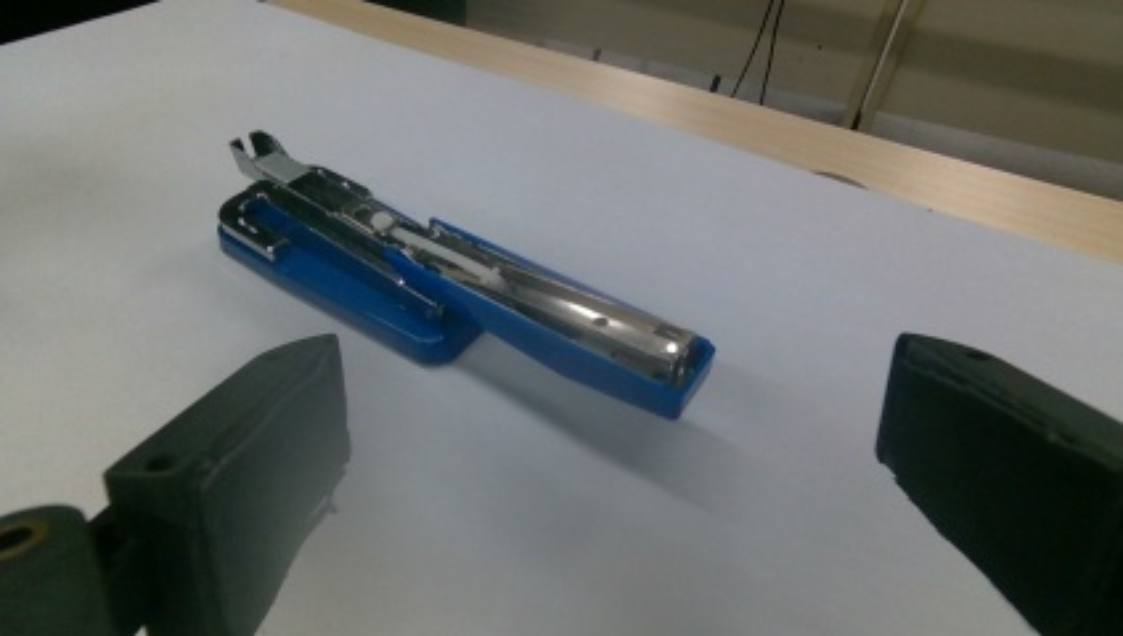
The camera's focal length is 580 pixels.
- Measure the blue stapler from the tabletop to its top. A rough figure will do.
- 40 mm.
